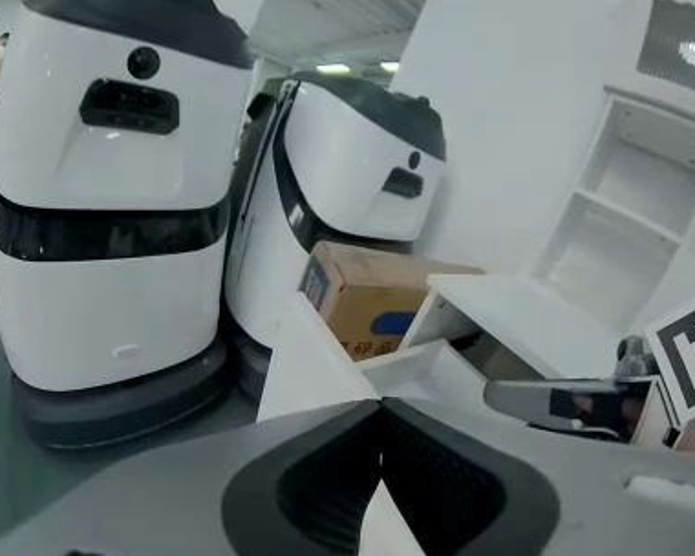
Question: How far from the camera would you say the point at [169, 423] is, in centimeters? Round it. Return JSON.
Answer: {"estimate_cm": 67}

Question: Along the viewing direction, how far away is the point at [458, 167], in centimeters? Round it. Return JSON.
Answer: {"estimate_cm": 98}

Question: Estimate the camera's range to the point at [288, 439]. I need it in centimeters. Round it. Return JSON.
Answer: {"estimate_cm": 8}

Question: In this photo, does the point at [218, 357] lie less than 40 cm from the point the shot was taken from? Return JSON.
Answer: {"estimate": false}

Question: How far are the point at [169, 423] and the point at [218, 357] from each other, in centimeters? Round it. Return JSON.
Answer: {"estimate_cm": 24}

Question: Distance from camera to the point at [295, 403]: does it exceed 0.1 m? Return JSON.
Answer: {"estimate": true}

